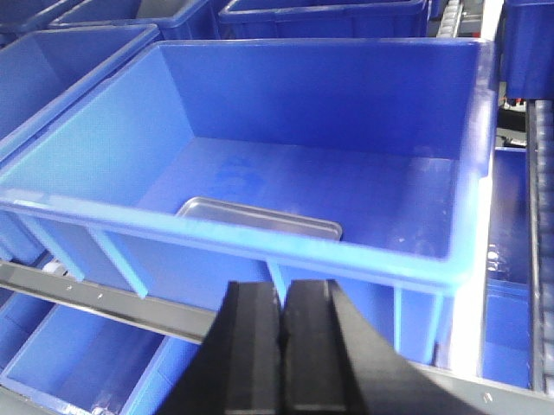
What depth does the camera see the point at (260, 218) at (centimetres)? A rough figure will do.
Answer: Close to 56 cm.
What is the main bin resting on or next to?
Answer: It sits among metal rails, with other blue bins nearby.
The spot at (189, 50): more than 100 cm from the lens or not? Return a boolean.
Answer: False
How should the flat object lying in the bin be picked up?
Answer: Grip it gently by one edge.
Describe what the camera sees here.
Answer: The camera looks down into a large open blue bin with a pale blue rim. A flat, rounded rectangular object with a grey, metallic look lies on the bottom. Other blue bins and metal rails are visible around it, and dark gripper fingers reach in from the bottom edge.
